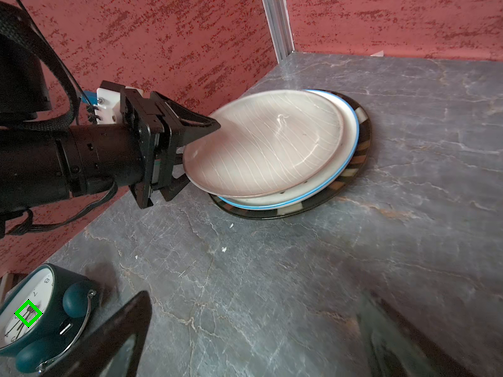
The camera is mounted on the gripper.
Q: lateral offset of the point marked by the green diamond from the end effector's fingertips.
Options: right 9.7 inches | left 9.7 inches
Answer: left 9.7 inches
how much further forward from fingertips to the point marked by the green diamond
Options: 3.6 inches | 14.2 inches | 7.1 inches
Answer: 3.6 inches
